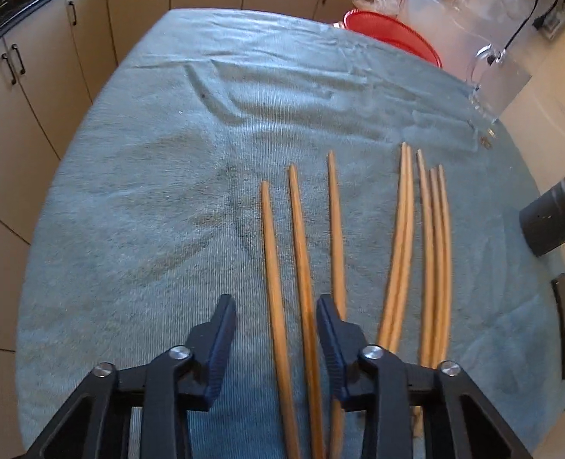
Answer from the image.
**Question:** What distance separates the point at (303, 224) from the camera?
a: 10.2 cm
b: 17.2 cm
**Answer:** b

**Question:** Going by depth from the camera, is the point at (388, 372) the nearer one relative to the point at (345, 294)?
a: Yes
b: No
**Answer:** a

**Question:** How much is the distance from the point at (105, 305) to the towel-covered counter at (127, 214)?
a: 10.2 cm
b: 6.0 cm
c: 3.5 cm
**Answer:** b

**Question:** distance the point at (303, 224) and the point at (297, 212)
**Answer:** 0.9 cm.

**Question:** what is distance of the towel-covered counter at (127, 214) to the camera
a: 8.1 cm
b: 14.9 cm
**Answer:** b

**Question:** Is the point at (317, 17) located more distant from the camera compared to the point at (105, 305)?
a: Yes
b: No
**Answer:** a

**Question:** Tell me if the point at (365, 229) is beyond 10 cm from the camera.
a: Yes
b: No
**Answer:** a

